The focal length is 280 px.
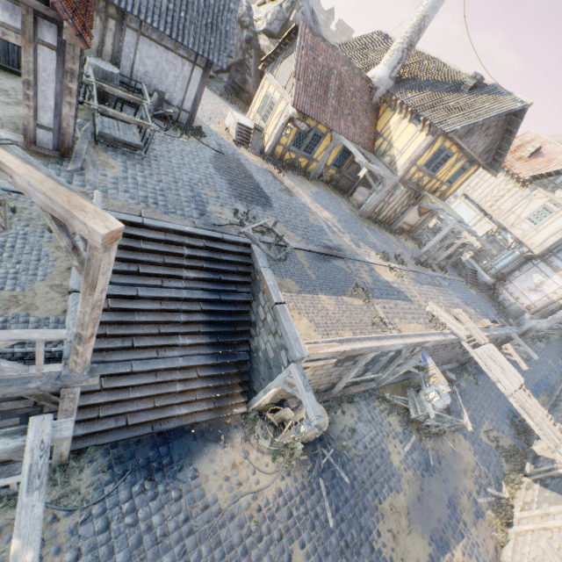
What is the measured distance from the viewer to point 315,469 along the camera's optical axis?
881cm

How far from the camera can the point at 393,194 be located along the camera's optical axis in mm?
16984

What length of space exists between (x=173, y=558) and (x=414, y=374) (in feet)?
41.0

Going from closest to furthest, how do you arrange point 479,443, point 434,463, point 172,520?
1. point 172,520
2. point 434,463
3. point 479,443

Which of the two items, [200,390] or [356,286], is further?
[356,286]

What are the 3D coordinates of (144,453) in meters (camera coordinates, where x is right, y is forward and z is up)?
(-3.33, 6.85, -4.20)

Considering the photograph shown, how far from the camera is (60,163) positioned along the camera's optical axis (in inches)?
281

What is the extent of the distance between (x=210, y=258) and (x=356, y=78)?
47.3 ft

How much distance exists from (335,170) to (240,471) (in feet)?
54.6

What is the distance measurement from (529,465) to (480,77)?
20327 millimetres

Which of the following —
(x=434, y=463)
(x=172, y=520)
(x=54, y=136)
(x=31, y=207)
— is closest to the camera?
(x=31, y=207)

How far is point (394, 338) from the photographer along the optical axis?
9977 millimetres

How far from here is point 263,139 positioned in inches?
615

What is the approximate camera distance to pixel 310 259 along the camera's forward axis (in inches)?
421

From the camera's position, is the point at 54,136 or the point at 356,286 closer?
the point at 54,136

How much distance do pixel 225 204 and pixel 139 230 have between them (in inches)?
140

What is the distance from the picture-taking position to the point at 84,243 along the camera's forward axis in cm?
287

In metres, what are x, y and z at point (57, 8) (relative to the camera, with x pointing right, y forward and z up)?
(-3.82, 4.80, 4.66)

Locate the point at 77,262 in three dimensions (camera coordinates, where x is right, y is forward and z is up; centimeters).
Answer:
(-220, 305, 20)

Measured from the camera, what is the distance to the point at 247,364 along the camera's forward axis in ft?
29.3

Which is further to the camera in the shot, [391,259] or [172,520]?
[391,259]

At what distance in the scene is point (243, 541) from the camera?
6723 millimetres

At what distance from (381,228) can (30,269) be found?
1753cm
